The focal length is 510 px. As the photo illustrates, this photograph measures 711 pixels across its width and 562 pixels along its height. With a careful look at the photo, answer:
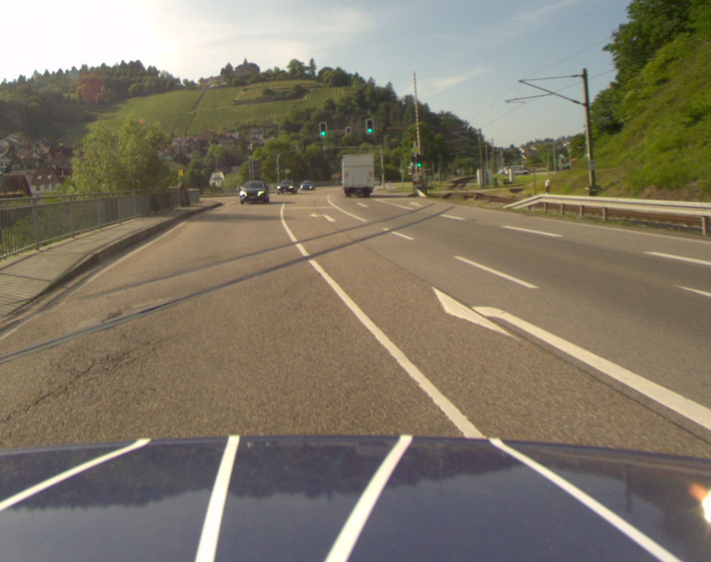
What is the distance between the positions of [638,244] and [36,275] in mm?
13645

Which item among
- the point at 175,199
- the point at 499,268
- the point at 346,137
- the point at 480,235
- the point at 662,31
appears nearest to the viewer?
the point at 499,268

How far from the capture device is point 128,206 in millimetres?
17800

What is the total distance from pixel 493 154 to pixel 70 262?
60925 millimetres

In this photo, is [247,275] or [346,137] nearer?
[247,275]

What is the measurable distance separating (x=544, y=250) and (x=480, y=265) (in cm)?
297

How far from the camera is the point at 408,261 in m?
11.1

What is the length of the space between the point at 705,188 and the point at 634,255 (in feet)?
47.7

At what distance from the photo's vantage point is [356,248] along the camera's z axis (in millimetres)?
13329

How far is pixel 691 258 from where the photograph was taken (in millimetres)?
11933

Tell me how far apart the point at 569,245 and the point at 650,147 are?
28.0m

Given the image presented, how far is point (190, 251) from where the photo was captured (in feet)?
39.4

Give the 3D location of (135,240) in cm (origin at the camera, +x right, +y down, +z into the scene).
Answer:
(-602, -98, 1298)

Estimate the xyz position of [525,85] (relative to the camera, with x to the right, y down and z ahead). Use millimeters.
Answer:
(9640, -11598, 31625)

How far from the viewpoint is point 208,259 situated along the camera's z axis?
10.4 meters

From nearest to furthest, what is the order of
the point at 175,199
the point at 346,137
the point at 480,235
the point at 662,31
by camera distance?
the point at 480,235
the point at 175,199
the point at 346,137
the point at 662,31

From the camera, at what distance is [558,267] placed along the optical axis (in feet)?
34.7

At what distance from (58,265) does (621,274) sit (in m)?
10.0

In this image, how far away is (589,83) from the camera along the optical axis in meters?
31.7

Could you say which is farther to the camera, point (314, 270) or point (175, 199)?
point (175, 199)

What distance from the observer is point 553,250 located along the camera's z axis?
1273 centimetres

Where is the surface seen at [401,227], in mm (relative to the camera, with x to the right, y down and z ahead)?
(1456, -2018, 19568)

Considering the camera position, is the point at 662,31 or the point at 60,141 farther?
the point at 662,31
